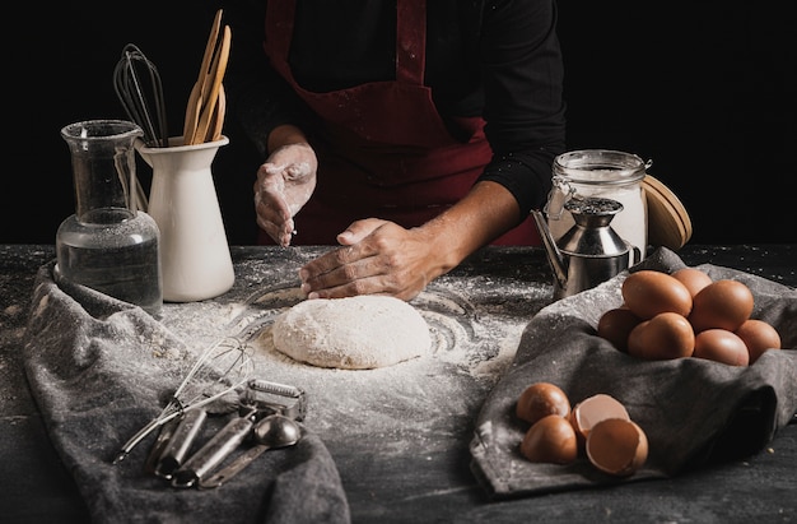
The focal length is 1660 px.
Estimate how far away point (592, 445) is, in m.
1.568
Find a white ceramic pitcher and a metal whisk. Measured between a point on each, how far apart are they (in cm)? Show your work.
White ceramic pitcher: at (189, 221), depth: about 194.7 cm
Metal whisk: at (203, 385), depth: about 172.8 cm
Difference across the image: about 18.1 cm
Depth difference = 194.7 - 172.8 = 21.9 cm
Total distance = sqrt(difference across the image^2 + depth difference^2) = sqrt(18.1^2 + 21.9^2) = 28.4 cm
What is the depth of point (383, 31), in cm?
228.6
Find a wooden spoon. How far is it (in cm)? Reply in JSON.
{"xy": [201, 84], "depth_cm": 188.9}
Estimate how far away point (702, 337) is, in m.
1.681
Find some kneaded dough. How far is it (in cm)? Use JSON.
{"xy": [352, 332], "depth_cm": 181.8}
